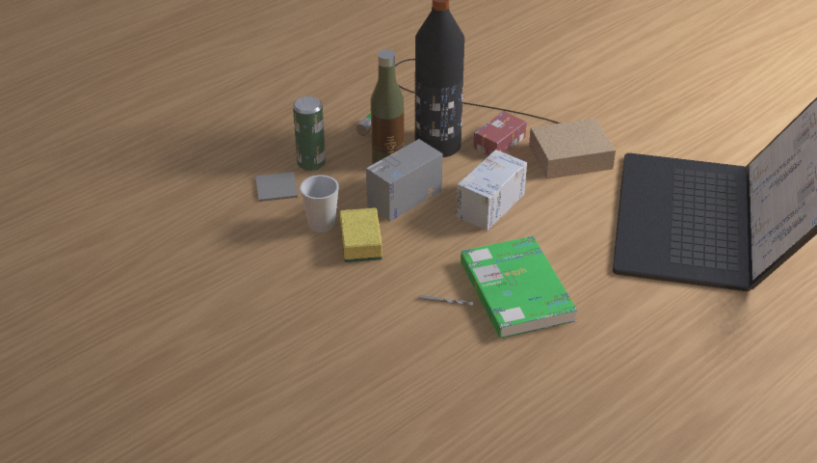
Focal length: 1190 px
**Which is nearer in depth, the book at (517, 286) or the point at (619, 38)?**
book at (517, 286)

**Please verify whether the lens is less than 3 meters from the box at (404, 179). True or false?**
true

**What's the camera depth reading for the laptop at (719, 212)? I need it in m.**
2.08

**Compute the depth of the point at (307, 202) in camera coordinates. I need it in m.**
2.02

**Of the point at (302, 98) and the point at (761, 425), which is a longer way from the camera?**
point at (302, 98)

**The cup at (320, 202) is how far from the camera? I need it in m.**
2.01

